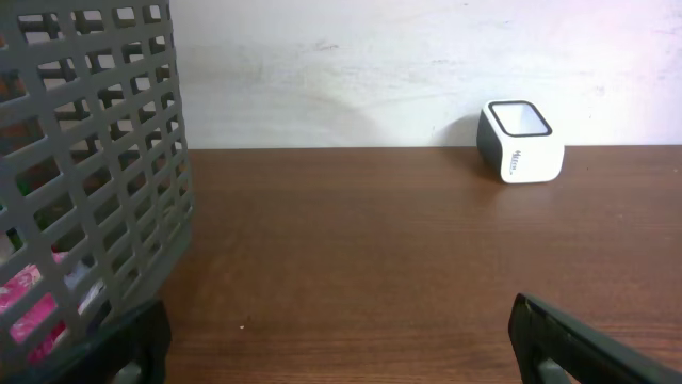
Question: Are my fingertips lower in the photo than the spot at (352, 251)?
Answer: Yes.

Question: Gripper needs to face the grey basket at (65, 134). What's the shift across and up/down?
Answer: Translate 0.153 m left and 0.017 m up.

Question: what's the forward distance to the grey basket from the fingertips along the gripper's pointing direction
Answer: It's 0.114 m.

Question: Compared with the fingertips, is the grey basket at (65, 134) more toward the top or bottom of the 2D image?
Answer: The grey basket at (65, 134) is nearer the top of the 2D image than the fingertips.

